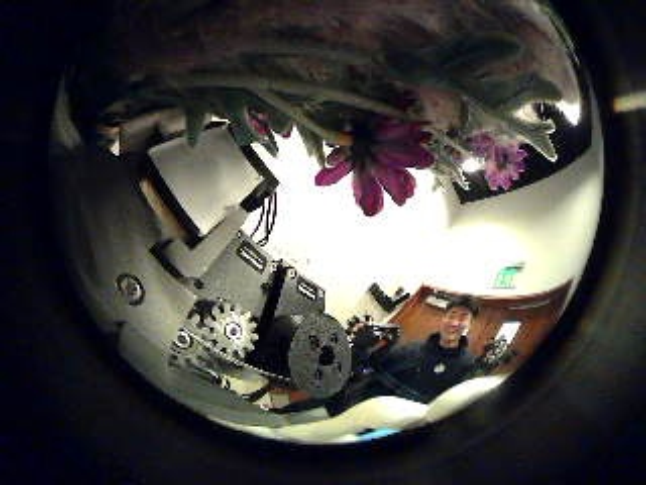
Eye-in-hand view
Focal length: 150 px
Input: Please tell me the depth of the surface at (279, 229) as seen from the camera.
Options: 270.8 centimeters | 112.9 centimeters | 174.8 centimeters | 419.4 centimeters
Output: 112.9 centimeters
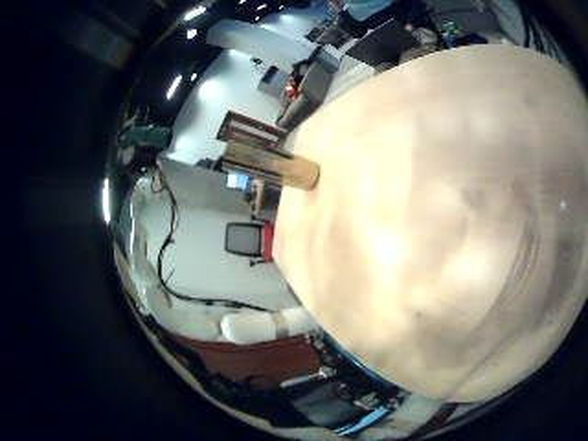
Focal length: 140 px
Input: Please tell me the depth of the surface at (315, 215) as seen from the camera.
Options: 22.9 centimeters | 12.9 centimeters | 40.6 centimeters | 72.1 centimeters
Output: 40.6 centimeters
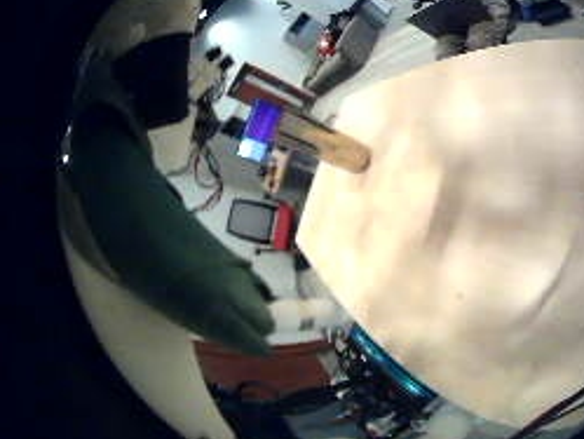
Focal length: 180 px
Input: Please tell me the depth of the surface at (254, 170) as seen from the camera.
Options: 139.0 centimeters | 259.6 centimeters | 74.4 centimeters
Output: 259.6 centimeters
